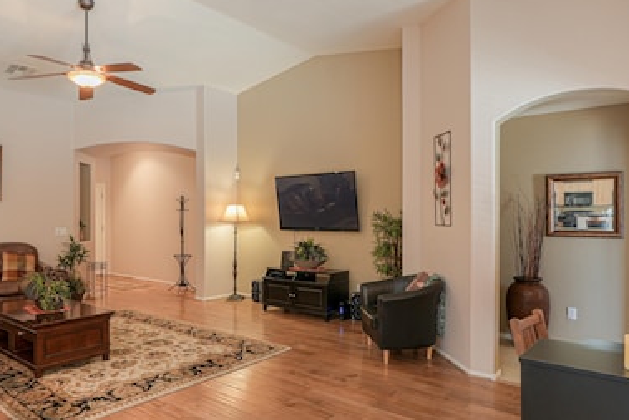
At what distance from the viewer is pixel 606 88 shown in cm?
387

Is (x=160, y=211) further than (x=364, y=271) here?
Yes

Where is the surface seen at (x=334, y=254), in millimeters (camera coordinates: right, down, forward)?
(262, 640, 7017)

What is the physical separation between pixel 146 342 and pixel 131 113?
4036mm

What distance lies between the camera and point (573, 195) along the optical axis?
5154mm

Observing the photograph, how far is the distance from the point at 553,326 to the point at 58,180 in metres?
7.14

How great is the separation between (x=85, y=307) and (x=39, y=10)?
3.09 m

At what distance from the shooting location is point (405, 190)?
559 cm

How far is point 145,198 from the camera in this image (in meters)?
9.50

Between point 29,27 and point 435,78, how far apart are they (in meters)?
4.39

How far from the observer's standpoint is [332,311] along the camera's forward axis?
6478 millimetres

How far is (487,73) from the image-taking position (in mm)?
4301

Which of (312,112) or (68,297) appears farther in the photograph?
(312,112)

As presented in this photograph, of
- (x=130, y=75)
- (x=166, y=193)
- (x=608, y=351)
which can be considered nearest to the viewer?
(x=608, y=351)

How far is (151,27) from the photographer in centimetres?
555

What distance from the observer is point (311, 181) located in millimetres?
7004

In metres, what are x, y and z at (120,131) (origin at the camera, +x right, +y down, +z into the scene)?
(-3.11, -1.24, 7.58)

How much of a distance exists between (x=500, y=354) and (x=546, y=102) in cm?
246

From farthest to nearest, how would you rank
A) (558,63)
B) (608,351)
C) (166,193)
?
(166,193) → (558,63) → (608,351)

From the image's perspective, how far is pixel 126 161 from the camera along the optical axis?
9853mm

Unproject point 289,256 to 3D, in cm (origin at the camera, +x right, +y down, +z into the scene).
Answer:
(-39, 69, 722)

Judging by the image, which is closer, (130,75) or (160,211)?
(130,75)

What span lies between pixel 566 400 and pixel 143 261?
29.4ft
